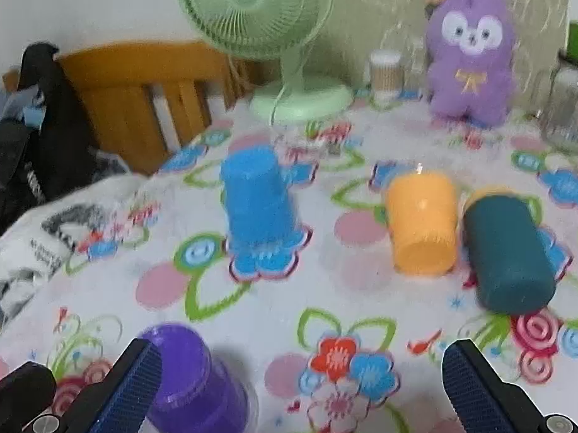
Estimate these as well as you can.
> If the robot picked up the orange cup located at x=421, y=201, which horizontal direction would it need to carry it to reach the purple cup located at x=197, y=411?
Left
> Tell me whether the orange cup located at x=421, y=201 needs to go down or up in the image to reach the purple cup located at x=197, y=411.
Down
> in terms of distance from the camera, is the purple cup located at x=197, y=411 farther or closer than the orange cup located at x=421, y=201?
Closer
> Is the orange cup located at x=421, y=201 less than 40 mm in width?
No
